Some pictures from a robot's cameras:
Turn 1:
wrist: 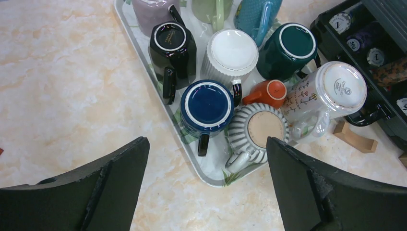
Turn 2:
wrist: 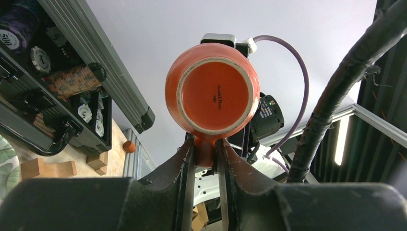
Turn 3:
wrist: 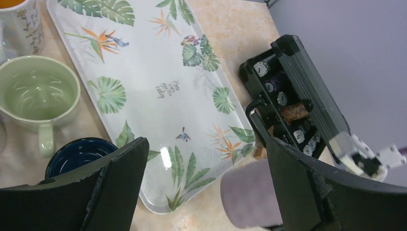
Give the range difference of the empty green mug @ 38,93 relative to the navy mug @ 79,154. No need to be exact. The empty green mug @ 38,93 is farther by 52 millimetres.
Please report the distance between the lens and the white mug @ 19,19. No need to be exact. 252 millimetres, roughly.
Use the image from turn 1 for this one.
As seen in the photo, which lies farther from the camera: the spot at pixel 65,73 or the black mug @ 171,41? The spot at pixel 65,73 is further.
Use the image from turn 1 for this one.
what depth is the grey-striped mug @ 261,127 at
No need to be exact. It's about 322 millimetres away.
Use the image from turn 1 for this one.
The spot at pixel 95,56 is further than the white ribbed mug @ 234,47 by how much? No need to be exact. My estimate is 80 millimetres.
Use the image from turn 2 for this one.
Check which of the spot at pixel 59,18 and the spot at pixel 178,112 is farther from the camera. The spot at pixel 59,18.
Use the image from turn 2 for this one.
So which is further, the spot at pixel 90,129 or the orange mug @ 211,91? It would be the spot at pixel 90,129.
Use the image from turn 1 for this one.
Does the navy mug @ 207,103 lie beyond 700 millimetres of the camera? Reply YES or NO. NO.
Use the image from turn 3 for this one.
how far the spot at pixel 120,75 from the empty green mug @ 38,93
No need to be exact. That's roughly 130 millimetres.
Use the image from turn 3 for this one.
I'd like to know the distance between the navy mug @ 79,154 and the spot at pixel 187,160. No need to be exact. roughly 202 millimetres
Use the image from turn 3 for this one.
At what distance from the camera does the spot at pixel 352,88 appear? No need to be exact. I'd say 680 millimetres.
